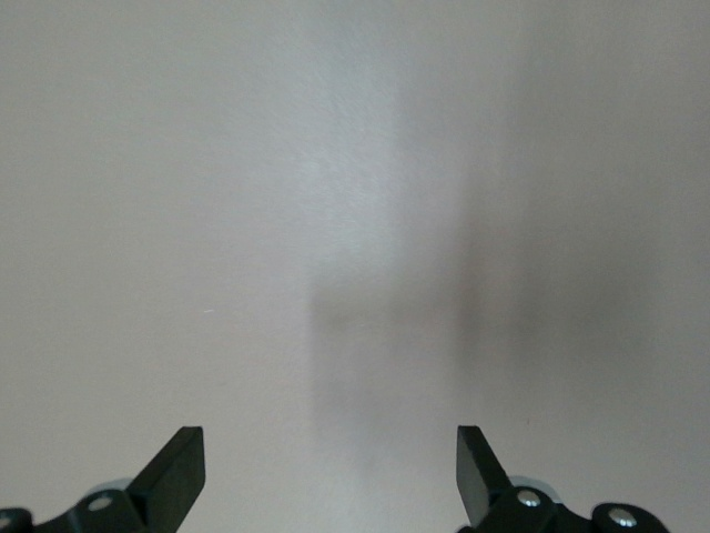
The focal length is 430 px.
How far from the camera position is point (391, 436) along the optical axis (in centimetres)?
25.0

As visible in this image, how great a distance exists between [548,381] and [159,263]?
23.1 centimetres

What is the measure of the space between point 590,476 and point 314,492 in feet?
0.52

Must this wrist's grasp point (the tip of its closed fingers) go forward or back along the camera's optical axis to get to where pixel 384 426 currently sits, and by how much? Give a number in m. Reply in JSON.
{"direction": "forward", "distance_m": 0.085}

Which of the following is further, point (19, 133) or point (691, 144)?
point (19, 133)

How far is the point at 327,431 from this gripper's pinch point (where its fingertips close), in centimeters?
9.6

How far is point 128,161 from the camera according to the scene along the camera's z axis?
0.24 metres

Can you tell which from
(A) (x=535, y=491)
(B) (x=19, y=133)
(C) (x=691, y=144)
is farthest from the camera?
(B) (x=19, y=133)

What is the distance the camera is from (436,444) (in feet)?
0.81

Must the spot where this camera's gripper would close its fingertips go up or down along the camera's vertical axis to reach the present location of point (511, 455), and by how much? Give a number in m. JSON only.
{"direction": "down", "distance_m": 0.042}

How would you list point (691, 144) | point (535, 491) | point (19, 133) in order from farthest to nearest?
point (19, 133)
point (691, 144)
point (535, 491)

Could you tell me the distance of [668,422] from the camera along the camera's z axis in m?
0.23

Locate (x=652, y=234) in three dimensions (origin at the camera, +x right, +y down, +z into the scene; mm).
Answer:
(149, -18, 215)

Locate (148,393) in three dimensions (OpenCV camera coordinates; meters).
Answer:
(-0.131, 0.076, 0.267)

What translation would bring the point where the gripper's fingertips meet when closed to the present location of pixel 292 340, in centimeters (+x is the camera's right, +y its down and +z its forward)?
(-2.8, -2.2, 8.5)

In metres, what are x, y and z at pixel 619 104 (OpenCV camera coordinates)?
(0.127, -0.081, 0.208)

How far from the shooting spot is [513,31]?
20.9 centimetres

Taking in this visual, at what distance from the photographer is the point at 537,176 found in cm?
21.8

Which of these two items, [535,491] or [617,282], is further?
[617,282]

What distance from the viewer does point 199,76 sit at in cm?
23.2

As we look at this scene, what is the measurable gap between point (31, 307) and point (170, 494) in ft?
0.69

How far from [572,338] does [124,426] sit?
0.902 ft

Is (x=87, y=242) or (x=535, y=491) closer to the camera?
(x=535, y=491)

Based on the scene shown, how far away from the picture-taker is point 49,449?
11.11 inches

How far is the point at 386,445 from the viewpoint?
251 mm

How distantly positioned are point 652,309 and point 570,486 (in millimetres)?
109

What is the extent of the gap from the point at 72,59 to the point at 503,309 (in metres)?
0.28
